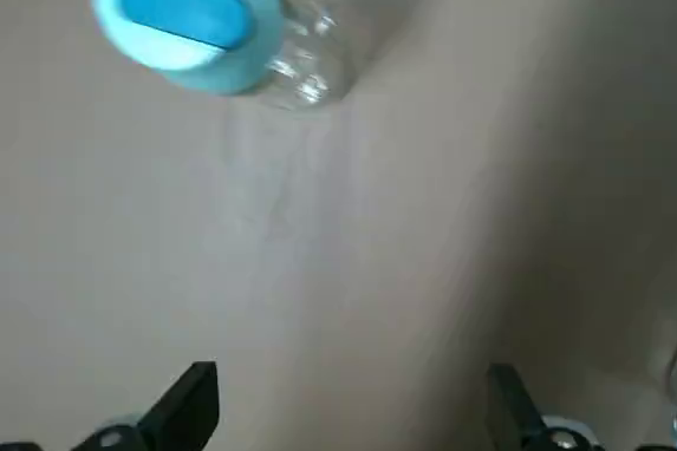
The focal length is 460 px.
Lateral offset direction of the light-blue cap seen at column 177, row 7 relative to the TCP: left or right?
left
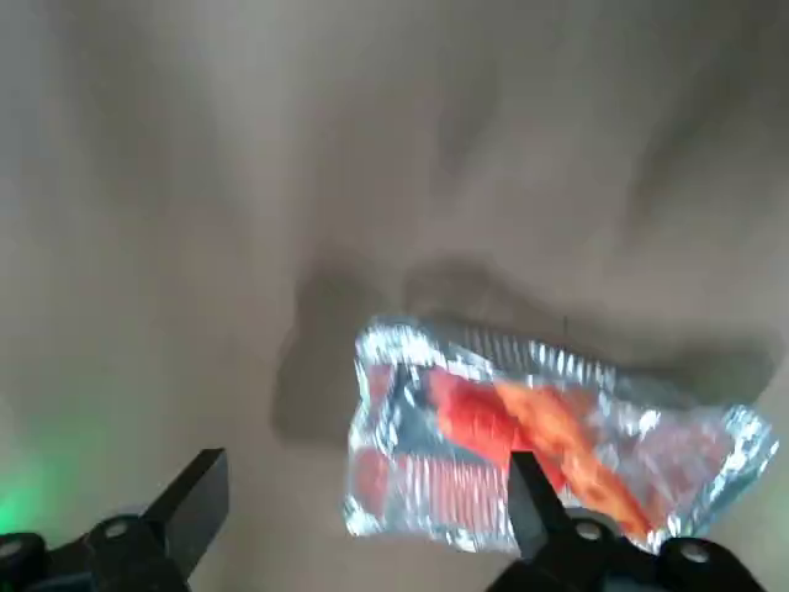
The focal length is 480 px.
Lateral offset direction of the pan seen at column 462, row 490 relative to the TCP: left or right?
right
